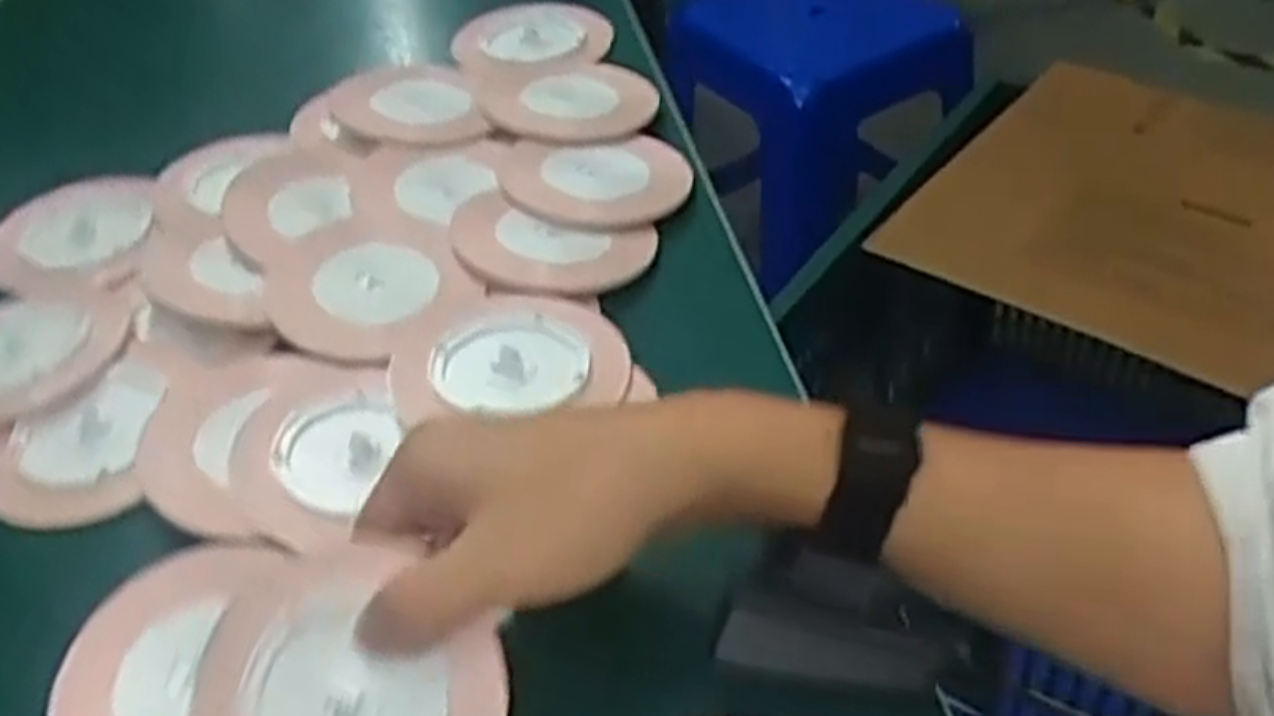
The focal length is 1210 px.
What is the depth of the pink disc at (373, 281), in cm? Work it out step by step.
Edges: (288, 340), (441, 235)
True span ≈ 8.9 cm
Span in pixels = √((441 − 288)² + (340 − 235)²) = 186 px
Distance from the camera = focal length × true span / span in pixels = 1210 × 8.9 / 186 = 57.9 cm
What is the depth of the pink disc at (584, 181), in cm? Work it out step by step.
Edges: (500, 188), (694, 178)
True span ≈ 10.4 cm
Span in pixels = √((694 − 500)² + (188 − 178)²) = 194 px
Distance from the camera = focal length × true span / span in pixels = 1210 × 10.4 / 194 = 64.9 cm
